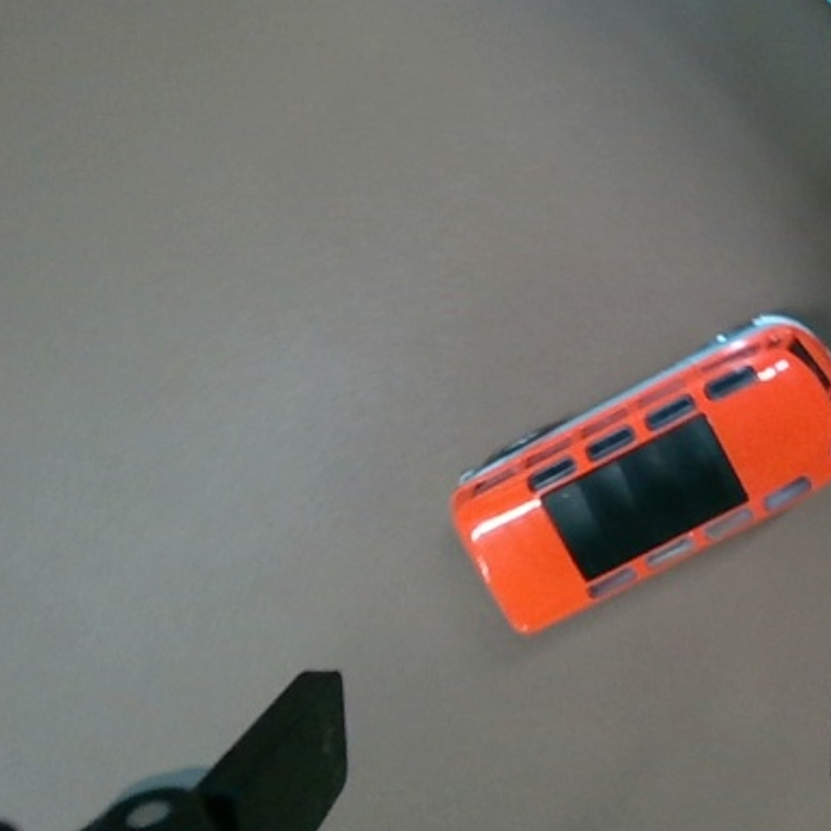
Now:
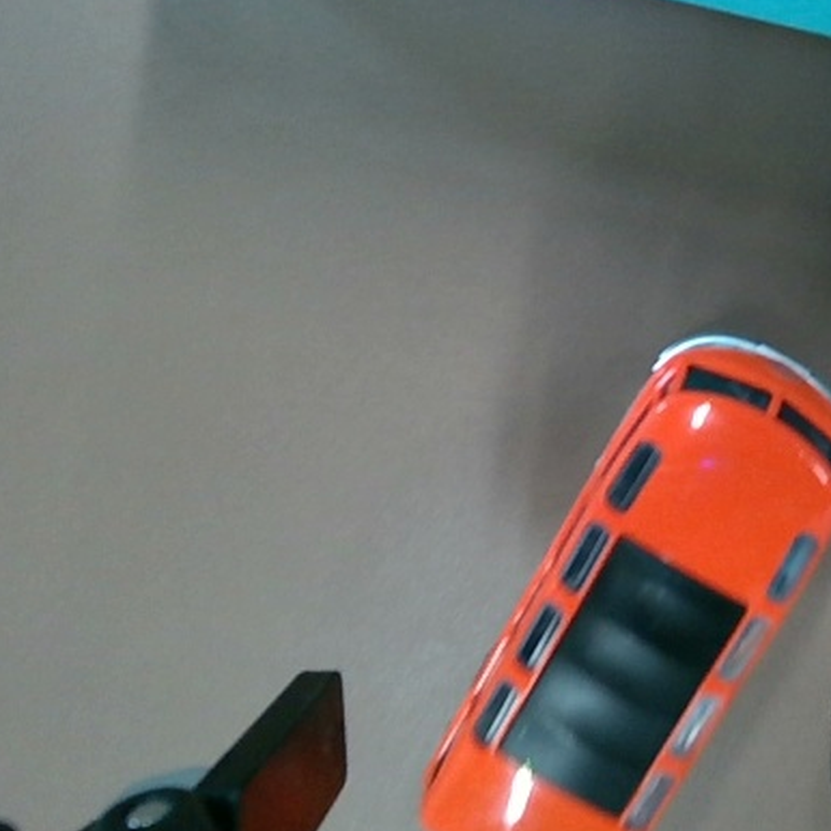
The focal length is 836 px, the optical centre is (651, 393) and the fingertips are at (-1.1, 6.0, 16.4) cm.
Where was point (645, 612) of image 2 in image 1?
[689, 467]
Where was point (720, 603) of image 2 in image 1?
[734, 488]
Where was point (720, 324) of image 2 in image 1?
[807, 320]
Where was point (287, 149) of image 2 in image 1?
[592, 11]
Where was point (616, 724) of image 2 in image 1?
[626, 524]
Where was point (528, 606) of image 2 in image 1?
[613, 420]
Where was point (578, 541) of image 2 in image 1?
[670, 401]
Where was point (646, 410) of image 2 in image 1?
[756, 347]
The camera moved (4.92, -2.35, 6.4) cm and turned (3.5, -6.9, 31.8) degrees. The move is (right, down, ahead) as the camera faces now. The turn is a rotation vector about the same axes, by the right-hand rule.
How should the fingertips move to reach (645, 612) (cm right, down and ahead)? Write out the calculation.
Match in image 1: (689, 467)
Lens distortion: small
Without the rotation = (689, 467) rotated by (-3.5, 6.9, -31.8) degrees = (835, 458)
Shift in x = 835 - 645 = 190 px
Pixels from centre = 835 - 651 = 184 px
Depth = (focal length * move right - pixels from centre * move ahead) / shift = (836 * 4.92 - 184 * 6.4) / 190 = (4113.12 - 1177.6) / 190 = 2935.52 / 190 = 15.5 cm
Right of the camera = (x - centre x) * depth / focal length = (645 - 651) * 15.5 / 836 = -0.1 cm
Down from the camera = (y - centre y) * depth / focal length = (612 - 393) * 15.5 / 836 = 4.1 cm
Offset = (right, down, depth) - fingertips = (-0.1, 4.1, 15.5) - (-1.1, 6.0, 16.4) = (1.0, -1.9, -0.9) cm
Between the fingers? no
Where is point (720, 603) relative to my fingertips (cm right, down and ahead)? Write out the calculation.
Match in image 1: (734, 488)
Lens distortion: small
Without the rotation = (734, 488) rotated by (-3.5, 6.9, -31.8) degrees = (886, 453)
Shift in x = 886 - 720 = 166 px
Pixels from centre = 886 - 651 = 235 px
Depth = (focal length * move right - pixels from centre * move ahead) / shift = (836 * 4.92 - 235 * 6.4) / 166 = (4113.12 - 1504) / 166 = 2609.12 / 166 = 15.7 cm
Right of the camera = (x - centre x) * depth / focal length = (720 - 651) * 15.7 / 836 = 1.3 cm
Down from the camera = (y - centre y) * depth / focal length = (603 - 393) * 15.7 / 836 = 3.9 cm
Offset = (right, down, depth) - fingertips = (1.3, 3.9, 15.7) - (-1.1, 6.0, 16.4) = (2.4, -2.1, -0.7) cm
Between the fingers? no
